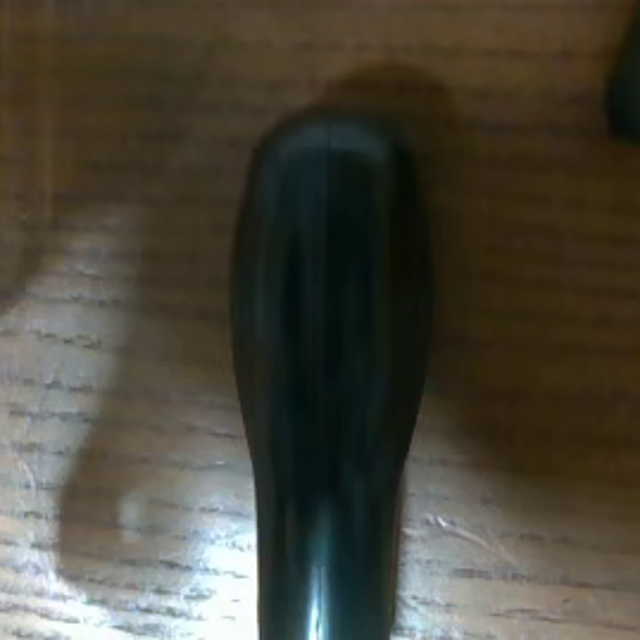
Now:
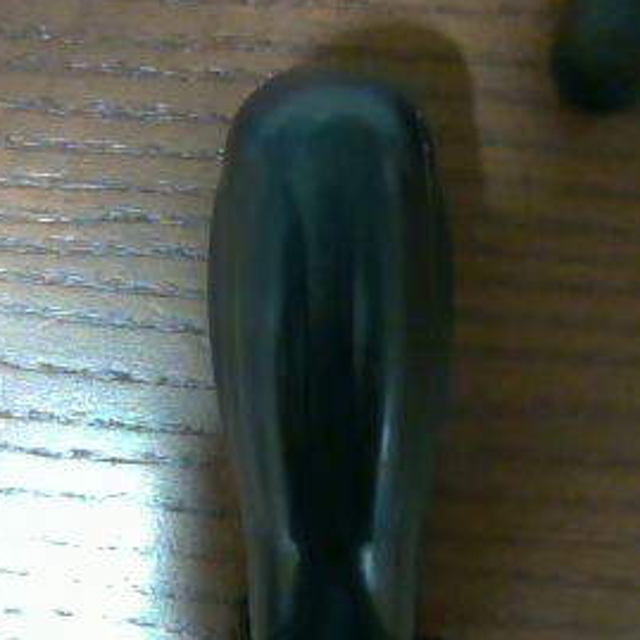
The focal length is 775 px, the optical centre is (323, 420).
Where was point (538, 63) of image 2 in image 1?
[594, 102]
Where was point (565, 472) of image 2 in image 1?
[608, 453]
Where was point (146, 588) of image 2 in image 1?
[243, 545]
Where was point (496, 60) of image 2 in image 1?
[555, 97]
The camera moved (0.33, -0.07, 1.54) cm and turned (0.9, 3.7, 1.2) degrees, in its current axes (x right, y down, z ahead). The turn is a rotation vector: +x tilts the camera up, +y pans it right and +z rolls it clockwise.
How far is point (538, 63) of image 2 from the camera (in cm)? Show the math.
In image 1: (594, 102)
Lens distortion: small
With the camera's turn undone = (594, 102) rotated by (-0.9, -3.7, -1.2) degrees = (531, 117)
Shift in y = 117 - 63 = 54 px
Pixels from centre = 117 - 420 = -303 px
Depth = (focal length * move down - pixels from centre * move ahead) / shift = (775 * (-0.07) - (-303) * 1.54) / 54 = (-54.25 - (-466.62)) / 54 = 412.37 / 54 = 7.6 cm
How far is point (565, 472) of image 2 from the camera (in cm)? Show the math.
In image 1: (608, 453)
Lens distortion: small
With the camera's turn undone = (608, 453) rotated by (-0.9, -3.7, -1.2) degrees = (553, 459)
Shift in y = 459 - 472 = -13 px
Pixels from centre = 459 - 420 = 39 px
Depth = (focal length * move down - pixels from centre * move ahead) / shift = (775 * (-0.07) - 39 * 1.54) / (-13) = (-54.25 - 60.06) / (-13) = -114.31 / (-13) = 8.8 cm
